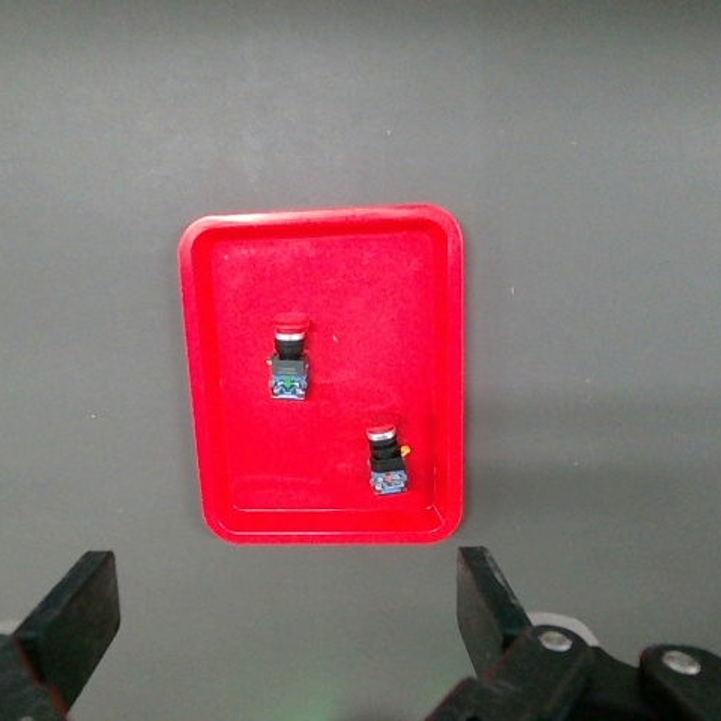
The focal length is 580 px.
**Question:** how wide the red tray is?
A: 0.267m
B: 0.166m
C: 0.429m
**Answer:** A

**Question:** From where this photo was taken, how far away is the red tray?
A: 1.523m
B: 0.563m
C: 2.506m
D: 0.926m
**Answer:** B

